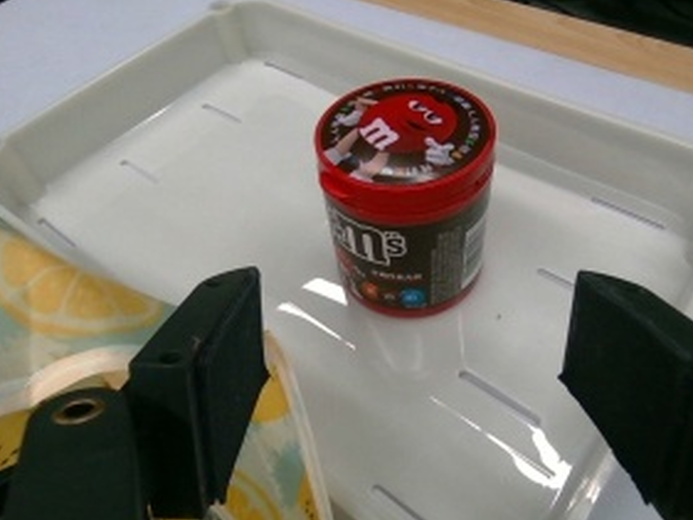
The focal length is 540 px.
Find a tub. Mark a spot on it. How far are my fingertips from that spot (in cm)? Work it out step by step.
Where the fingertips would meet: at (411, 319), depth ≈ 11.2 cm
Tub: at (408, 193), depth ≈ 17.3 cm
Ahead = object depth - fingertip depth = 17.3 - 11.2 = 6.1 cm
Right of the fingertips ≈ 0.4 cm
Down from the fingertips ≈ -3.7 cm
Distance = √(ahead² + right² + down²) = √(6.1² + 0.4² + (-3.7)²) = 7.1 cm
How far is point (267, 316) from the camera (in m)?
0.238
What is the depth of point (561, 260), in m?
0.241
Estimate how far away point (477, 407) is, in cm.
20.4
